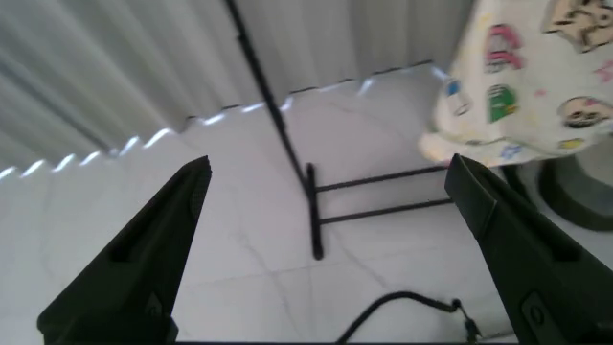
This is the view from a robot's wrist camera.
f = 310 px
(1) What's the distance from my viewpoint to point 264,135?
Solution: 147.6 cm.
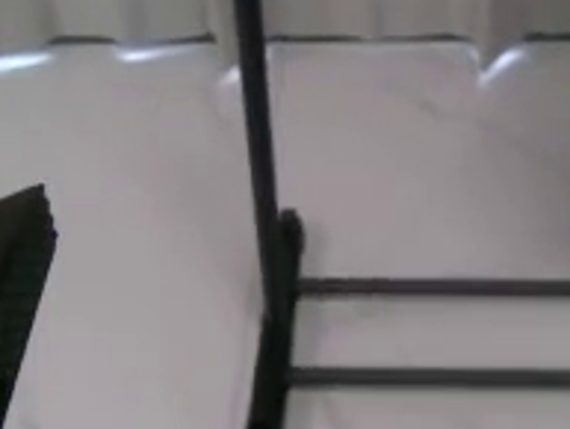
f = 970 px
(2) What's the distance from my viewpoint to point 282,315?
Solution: 106.8 cm.
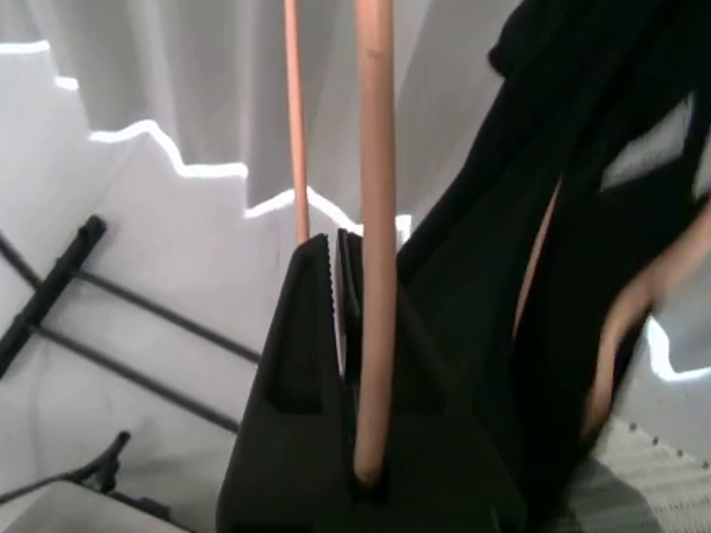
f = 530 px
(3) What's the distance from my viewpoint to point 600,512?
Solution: 90.6 cm.
